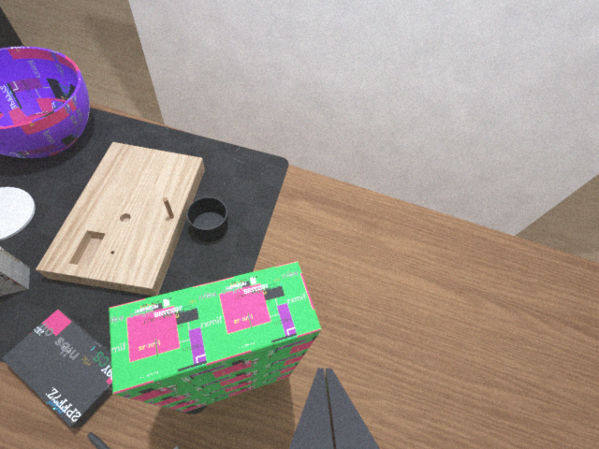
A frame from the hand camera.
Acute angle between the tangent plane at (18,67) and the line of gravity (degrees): 10
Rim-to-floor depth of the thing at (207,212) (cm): 3.4
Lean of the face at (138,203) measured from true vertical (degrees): 90
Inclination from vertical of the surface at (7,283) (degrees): 0
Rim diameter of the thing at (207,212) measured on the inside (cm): 5.0
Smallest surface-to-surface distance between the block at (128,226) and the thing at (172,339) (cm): 9.1
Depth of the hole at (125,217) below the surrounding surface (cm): 1.1
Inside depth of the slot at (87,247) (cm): 1.6
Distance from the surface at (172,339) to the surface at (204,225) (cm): 29.8
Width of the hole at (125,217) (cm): 1.3
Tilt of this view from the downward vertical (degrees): 32
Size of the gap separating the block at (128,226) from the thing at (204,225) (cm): 1.0
